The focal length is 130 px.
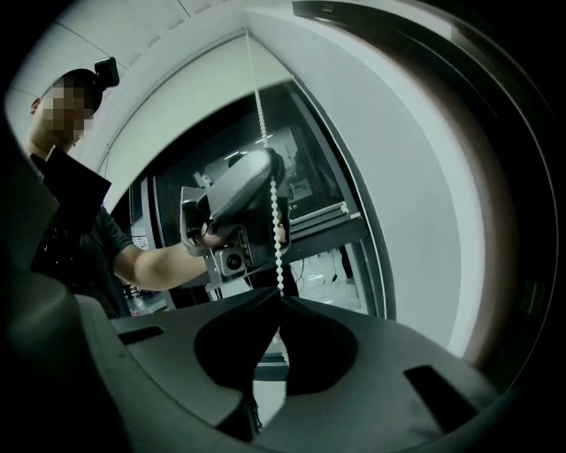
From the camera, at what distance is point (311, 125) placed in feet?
1.362

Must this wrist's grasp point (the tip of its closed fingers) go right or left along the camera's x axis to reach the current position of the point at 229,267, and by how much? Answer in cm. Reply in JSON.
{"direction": "left", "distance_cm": 5.2}

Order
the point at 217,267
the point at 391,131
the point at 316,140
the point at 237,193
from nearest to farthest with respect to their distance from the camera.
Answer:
the point at 237,193, the point at 217,267, the point at 391,131, the point at 316,140

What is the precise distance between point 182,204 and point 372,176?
0.409m

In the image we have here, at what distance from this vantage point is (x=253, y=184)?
10.1cm

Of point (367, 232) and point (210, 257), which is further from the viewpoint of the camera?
point (367, 232)

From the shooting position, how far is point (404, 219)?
237mm

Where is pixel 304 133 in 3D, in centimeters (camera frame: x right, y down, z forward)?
(9.0, -34.9, 44.0)

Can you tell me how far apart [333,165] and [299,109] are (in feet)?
0.911

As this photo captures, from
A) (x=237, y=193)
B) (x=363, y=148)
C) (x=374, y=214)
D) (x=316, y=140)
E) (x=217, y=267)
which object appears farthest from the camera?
(x=316, y=140)

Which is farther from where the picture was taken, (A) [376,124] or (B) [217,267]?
(A) [376,124]

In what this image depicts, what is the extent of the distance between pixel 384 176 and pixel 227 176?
33.2 cm

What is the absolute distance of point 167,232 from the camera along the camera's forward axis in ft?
1.787

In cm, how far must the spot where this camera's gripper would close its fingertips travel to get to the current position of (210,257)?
8.9

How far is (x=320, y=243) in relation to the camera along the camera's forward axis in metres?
0.435

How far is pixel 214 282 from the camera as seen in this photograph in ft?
0.495

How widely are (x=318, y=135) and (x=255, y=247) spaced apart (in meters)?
0.460

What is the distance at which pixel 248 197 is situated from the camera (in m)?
0.109

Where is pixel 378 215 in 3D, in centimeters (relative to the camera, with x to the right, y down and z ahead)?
(28.2, -3.0, 33.3)

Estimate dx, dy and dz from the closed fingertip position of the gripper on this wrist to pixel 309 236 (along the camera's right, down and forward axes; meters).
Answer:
(0.105, -0.017, 0.334)

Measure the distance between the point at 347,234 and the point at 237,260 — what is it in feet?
1.248

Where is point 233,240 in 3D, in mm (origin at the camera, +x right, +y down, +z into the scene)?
(-58, 18, 160)

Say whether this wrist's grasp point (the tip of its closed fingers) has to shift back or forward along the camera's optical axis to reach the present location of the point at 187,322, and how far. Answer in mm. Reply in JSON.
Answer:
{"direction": "back", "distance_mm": 59}

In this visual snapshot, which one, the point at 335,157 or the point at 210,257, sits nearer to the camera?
the point at 210,257

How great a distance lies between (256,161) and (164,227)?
72.0 cm

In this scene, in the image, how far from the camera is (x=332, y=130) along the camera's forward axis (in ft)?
1.217

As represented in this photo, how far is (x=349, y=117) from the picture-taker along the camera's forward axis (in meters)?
0.271
